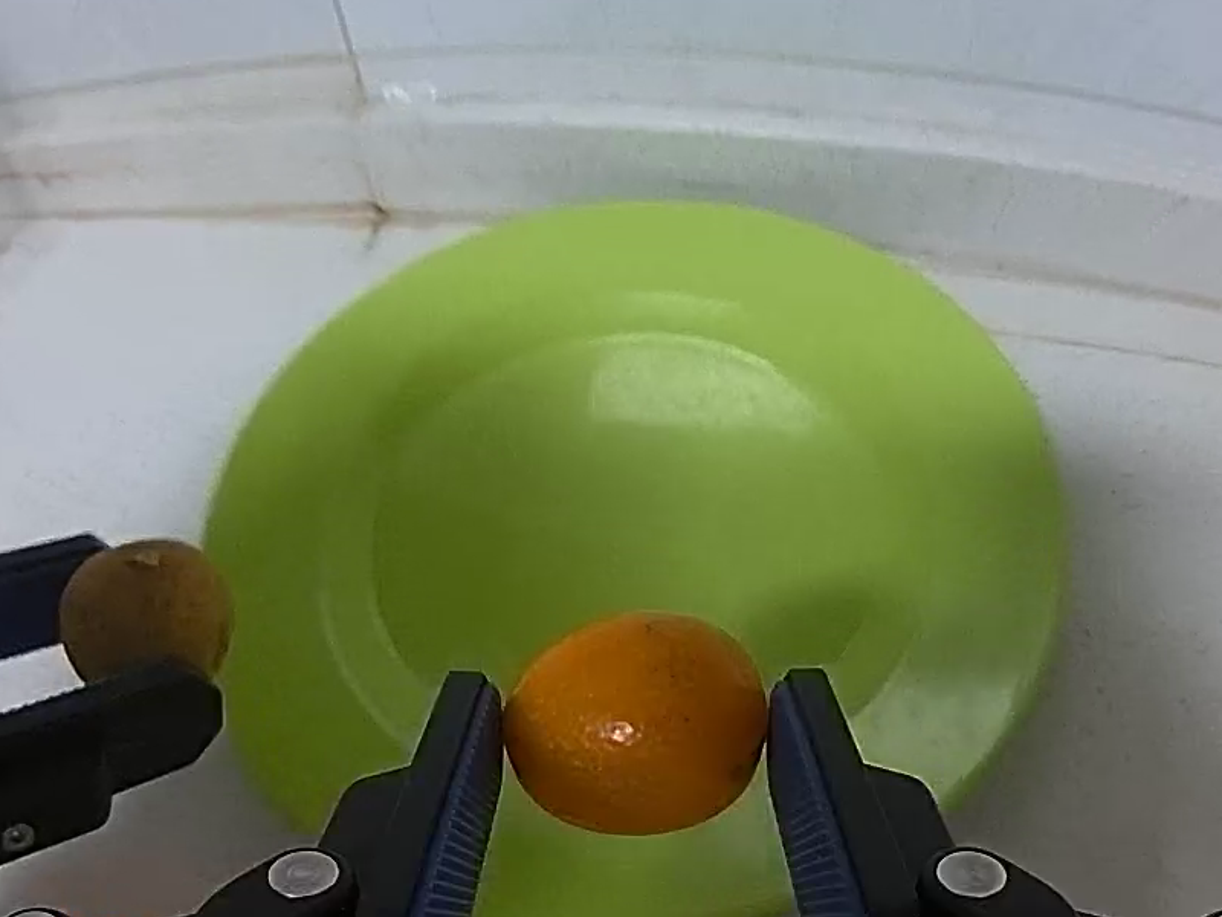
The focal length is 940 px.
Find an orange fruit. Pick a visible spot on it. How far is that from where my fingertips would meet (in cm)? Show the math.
Where the fingertips would meet: pixel (641, 703), depth: about 12.9 cm
Orange fruit: pixel (633, 726), depth: about 10.8 cm
Forward = object depth - fingertip depth = 10.8 - 12.9 = -2.1 cm
Right of the fingertips: about -0.1 cm
Down from the fingertips: about -0.3 cm
Distance = sqrt(forward^2 + right^2 + down^2) = sqrt((-2.1)^2 + (-0.1)^2 + (-0.3)^2) = 2.1 cm
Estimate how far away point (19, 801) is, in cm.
9.4
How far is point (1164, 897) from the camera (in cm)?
16.8
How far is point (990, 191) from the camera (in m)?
0.273
